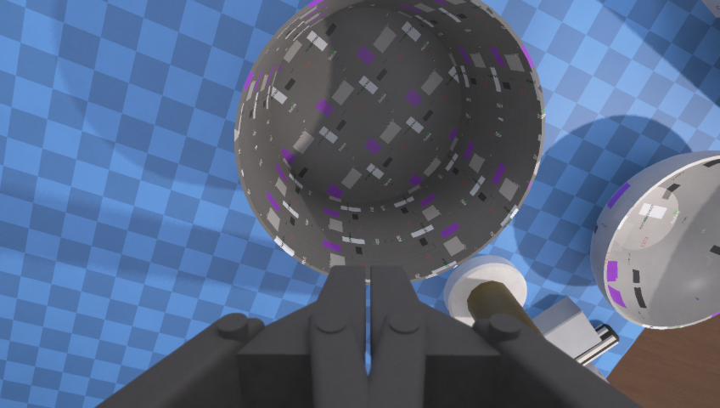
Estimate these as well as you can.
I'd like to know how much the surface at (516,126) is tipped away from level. approximately 87 deg
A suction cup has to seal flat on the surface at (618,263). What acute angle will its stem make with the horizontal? approximately 58 deg
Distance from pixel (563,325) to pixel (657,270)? approximately 12.4 centimetres
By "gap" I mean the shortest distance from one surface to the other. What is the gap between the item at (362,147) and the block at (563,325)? approximately 22.5 centimetres
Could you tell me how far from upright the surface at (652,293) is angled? approximately 40 deg
